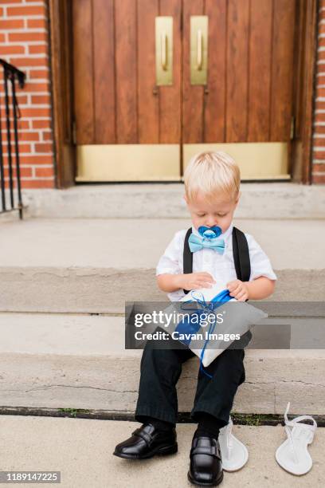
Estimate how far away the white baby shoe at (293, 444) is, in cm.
144.0
